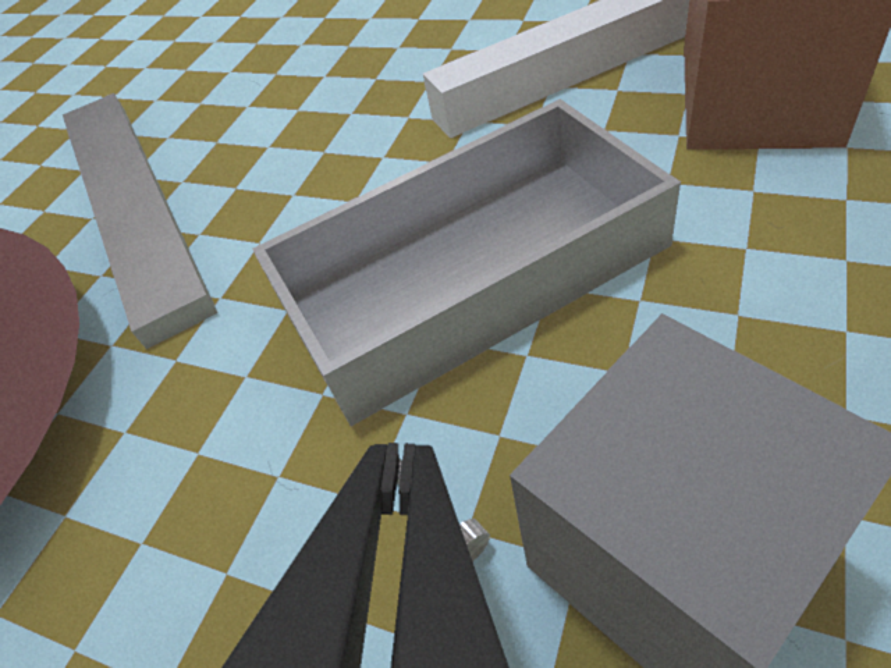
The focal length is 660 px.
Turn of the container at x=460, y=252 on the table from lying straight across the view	30 degrees
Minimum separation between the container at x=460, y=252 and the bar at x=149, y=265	23 mm
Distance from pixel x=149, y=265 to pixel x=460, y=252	114 mm
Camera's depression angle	50 degrees
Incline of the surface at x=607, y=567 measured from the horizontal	90 degrees
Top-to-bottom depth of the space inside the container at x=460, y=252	23 mm
